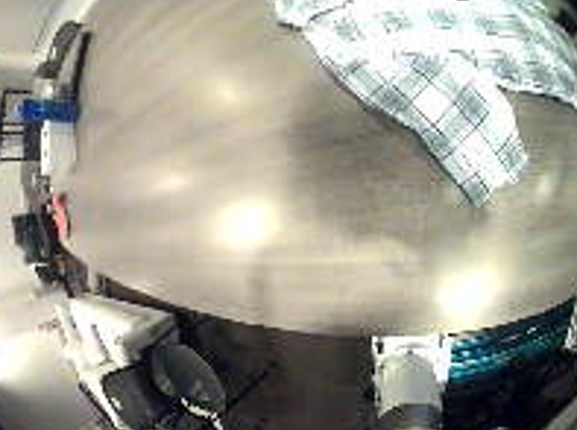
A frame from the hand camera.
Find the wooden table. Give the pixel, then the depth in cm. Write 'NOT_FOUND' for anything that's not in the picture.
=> (218, 156), 30.7 centimeters
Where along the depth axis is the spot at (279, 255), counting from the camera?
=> roughly 29.0 centimeters
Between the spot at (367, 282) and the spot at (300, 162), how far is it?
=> roughly 16.5 centimeters
